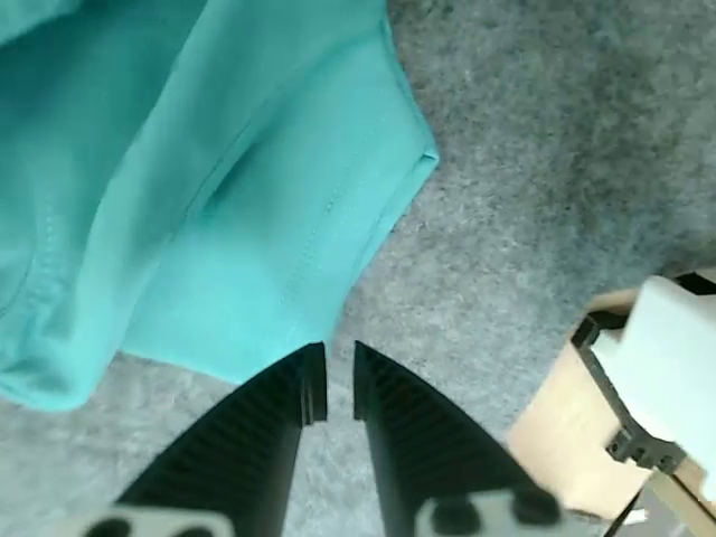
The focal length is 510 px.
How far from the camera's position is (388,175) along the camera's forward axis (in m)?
0.161

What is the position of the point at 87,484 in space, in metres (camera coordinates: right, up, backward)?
(-0.098, -0.083, -0.191)

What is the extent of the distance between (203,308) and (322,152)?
0.213ft

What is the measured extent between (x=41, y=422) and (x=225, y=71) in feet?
0.441

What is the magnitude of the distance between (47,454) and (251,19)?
16.3cm

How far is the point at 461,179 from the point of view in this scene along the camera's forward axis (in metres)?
0.173

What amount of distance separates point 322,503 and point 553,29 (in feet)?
0.684

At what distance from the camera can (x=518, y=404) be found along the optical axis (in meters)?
0.235

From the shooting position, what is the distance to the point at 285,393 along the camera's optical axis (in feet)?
0.377

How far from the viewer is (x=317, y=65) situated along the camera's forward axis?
143 millimetres

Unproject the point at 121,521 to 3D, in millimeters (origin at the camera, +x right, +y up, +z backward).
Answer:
(-32, -37, -73)

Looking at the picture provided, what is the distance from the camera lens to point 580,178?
18.6cm

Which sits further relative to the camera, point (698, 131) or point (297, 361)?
point (698, 131)

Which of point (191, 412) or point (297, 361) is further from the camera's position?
point (191, 412)

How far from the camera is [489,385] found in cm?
22.5

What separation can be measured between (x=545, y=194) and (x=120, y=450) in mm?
182

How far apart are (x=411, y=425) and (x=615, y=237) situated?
0.477ft

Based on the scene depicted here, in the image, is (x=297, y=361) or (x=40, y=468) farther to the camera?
(x=40, y=468)

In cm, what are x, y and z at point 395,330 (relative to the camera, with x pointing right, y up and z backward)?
(1.8, -2.6, -19.7)

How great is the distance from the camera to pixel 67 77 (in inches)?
5.18

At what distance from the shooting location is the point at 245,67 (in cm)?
13.9
